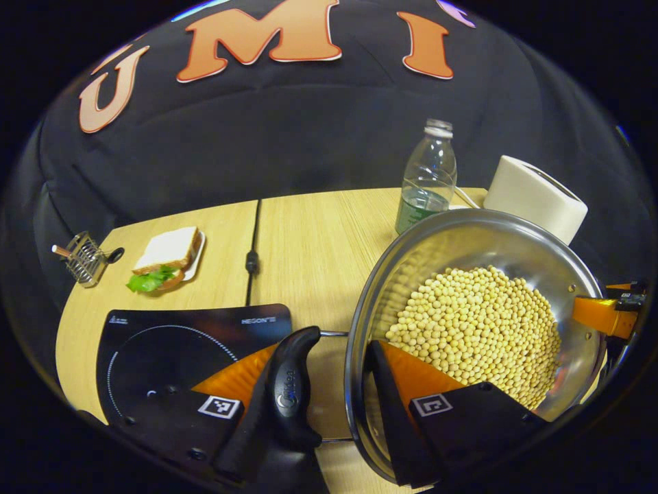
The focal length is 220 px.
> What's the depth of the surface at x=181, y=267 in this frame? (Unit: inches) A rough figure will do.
11 in
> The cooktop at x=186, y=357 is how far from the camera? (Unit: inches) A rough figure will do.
6 in
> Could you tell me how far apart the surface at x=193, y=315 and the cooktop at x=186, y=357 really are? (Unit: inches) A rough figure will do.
2 in
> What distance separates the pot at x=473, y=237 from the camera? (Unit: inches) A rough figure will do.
7 in
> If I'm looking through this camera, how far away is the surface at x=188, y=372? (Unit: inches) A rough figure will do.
6 in
